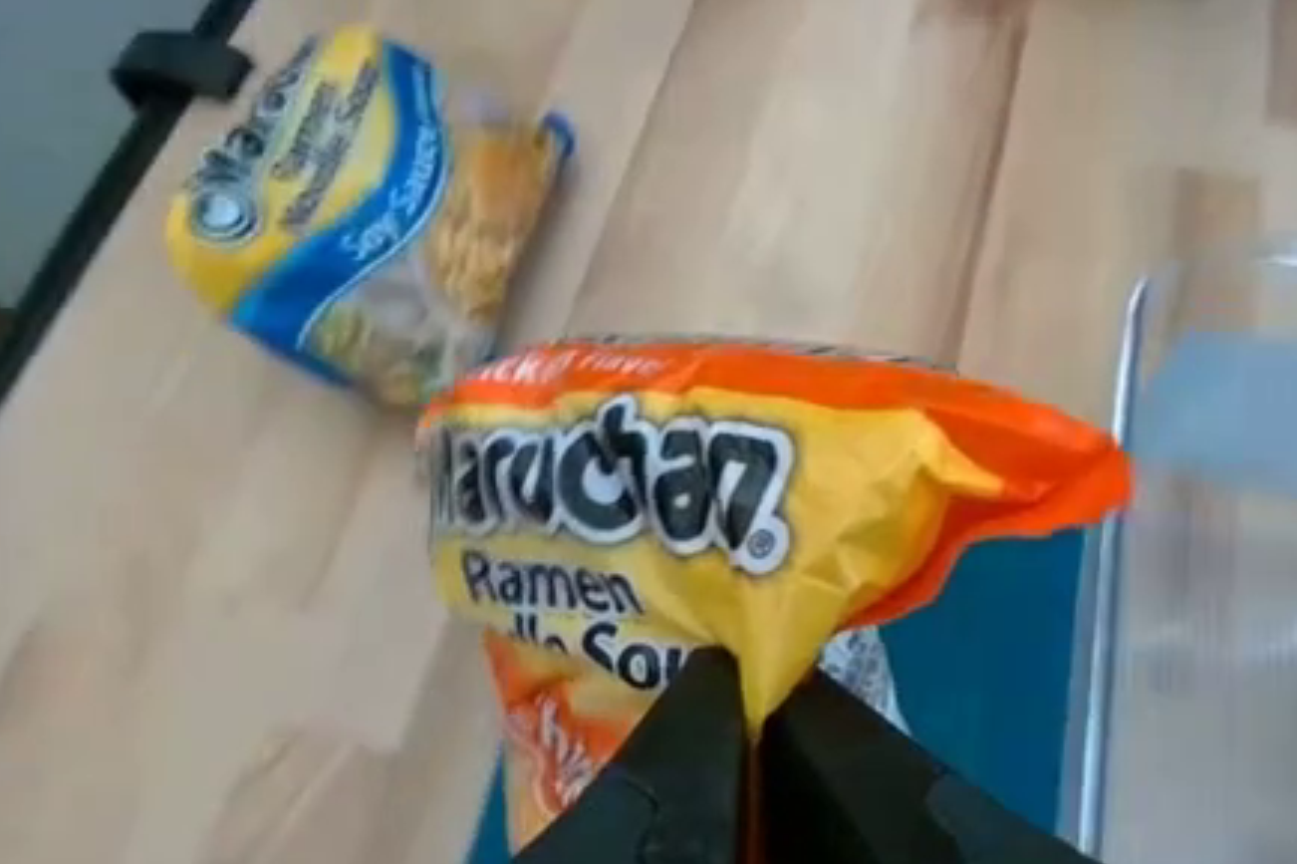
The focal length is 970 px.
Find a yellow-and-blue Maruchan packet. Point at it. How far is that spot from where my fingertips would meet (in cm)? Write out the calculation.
Where the fingertips would meet: at (763, 680), depth ≈ 10.9 cm
Yellow-and-blue Maruchan packet: at (360, 201), depth ≈ 28.5 cm
Ahead = object depth - fingertip depth = 28.5 - 10.9 = 17.6 cm
Right of the fingertips ≈ -10.2 cm
Down from the fingertips ≈ -11.1 cm
Straight-line distance = sqrt(ahead^2 + right^2 + down^2) = sqrt(17.6^2 + (-10.2)^2 + (-11.1)^2) = 23.2 cm
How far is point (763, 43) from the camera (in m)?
0.398
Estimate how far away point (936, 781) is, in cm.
7.2
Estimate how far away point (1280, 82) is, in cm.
36.9
